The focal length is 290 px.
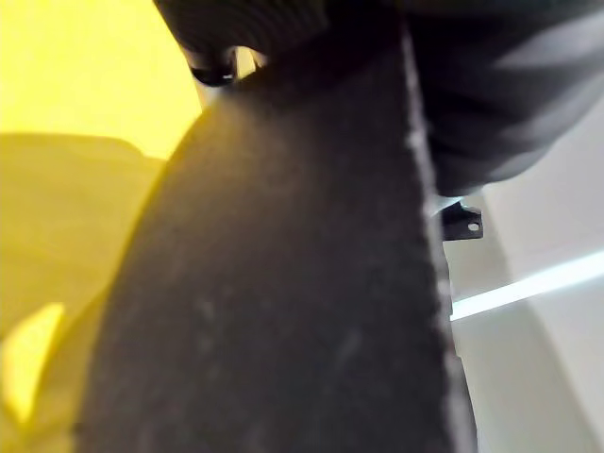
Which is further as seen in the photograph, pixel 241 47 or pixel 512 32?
pixel 241 47

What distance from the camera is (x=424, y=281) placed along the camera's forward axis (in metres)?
0.040

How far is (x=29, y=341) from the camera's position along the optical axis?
0.274 feet

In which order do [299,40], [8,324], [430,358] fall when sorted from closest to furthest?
1. [430,358]
2. [299,40]
3. [8,324]

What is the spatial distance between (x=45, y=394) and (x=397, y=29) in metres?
0.124

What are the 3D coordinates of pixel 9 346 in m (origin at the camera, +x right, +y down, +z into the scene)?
(-0.083, 0.029, 0.080)

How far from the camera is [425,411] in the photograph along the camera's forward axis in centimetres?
3.5

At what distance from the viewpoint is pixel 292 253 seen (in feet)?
0.153

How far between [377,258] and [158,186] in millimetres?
47

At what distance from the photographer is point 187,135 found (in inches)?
2.58

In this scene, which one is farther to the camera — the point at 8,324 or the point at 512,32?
the point at 8,324

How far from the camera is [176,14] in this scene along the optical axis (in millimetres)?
67

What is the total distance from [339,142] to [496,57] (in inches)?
0.99

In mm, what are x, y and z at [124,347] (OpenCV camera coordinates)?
(-29, 16, 46)

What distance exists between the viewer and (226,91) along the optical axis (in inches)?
2.55

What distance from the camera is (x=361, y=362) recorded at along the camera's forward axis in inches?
1.54

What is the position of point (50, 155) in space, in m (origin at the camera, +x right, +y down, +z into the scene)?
(-0.087, -0.030, 0.099)

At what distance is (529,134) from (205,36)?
73 millimetres

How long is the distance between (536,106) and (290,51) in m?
0.046

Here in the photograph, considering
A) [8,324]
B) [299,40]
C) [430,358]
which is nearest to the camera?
[430,358]

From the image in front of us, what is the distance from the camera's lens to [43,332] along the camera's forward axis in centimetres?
8.6

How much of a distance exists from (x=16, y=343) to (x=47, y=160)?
0.191 ft

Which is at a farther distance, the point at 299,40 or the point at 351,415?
the point at 299,40
